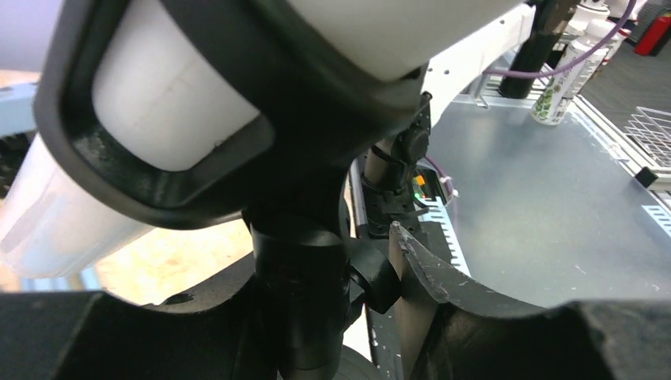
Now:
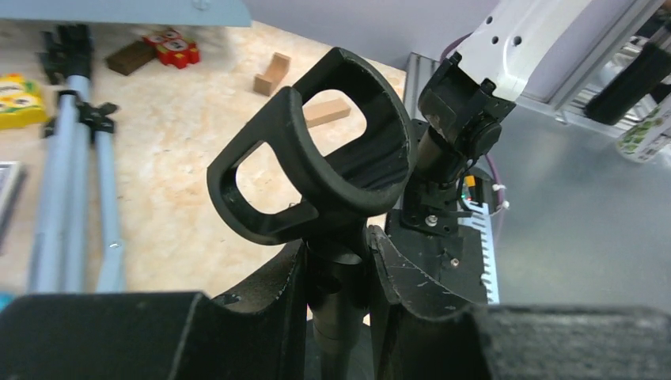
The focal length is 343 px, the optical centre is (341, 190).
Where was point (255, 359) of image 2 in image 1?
on the gripper
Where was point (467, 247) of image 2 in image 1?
[432, 239]
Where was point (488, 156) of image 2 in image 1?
[427, 156]
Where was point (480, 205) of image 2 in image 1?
[434, 199]
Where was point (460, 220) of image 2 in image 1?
[420, 218]
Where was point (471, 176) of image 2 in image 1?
[419, 176]
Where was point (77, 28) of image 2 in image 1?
[15, 136]
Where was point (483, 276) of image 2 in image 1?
[453, 261]
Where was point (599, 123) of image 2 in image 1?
[513, 99]
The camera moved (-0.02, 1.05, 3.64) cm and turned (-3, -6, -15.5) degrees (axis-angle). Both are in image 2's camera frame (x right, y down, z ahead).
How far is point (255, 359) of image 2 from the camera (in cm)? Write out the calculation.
Match in image 1: it moves with the camera, so can't triangulate
Depth ~ 5.3 cm
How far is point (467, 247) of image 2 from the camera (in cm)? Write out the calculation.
Match in image 1: (432, 239)
Lens distortion: small
Corrected for the turn = (432, 239) rotated by (3, 6, 15.5) degrees = (456, 250)
Disparity in x = 456 - 467 = -11 px
Pixels from centre = 456 - 341 = 115 px
Depth = (focal length * move right - pixels from centre * move ahead) / disparity = (343 * (-0.02) - 115 * 3.64) / (-11) = (-6.86 - 418.6) / (-11) = -425.46 / (-11) = 38.7 cm
